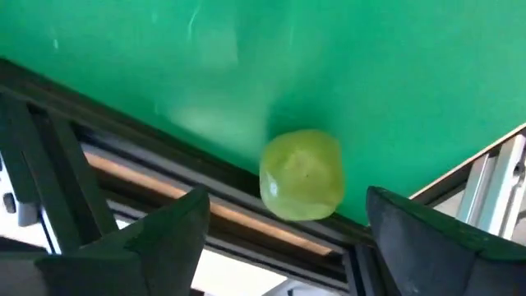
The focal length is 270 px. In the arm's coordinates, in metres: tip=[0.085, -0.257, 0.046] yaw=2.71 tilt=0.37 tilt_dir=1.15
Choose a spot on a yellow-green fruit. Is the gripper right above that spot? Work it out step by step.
Yellow-green fruit: pixel (302, 174)
Where the gripper would land: (286, 155)
Gap right in the picture: about 0.007 m
Gap up in the picture: about -0.007 m
Picture right, in the arm's axes = (cos(yaw), sin(yaw)) = (cos(2.71), sin(2.71)) = (-0.908, 0.418)
Picture up, in the arm's axes = (-sin(yaw), cos(yaw)) = (-0.418, -0.908)
Move = gap right * picture right + gap up * picture up = 0.007 * (-0.908, 0.418) + (-0.007) * (-0.418, -0.908) = (-0.003, 0.009) m
Goal = tip + move = (0.085, -0.257) + (-0.003, 0.009) = (0.082, -0.248) m
Length of the move = sqrt((-0.003)^2 + 0.009^2) = 0.009 m
Lined up (within 0.02 m)? 0.009 < 0.02, so yes
